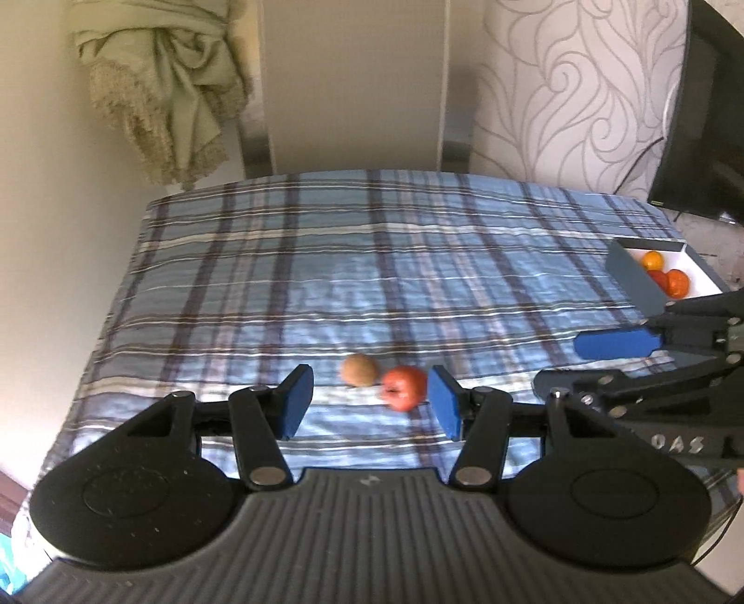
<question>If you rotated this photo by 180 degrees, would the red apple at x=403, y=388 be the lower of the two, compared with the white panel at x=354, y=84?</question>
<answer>No.</answer>
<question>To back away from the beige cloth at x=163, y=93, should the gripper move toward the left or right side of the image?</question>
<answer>Right.</answer>
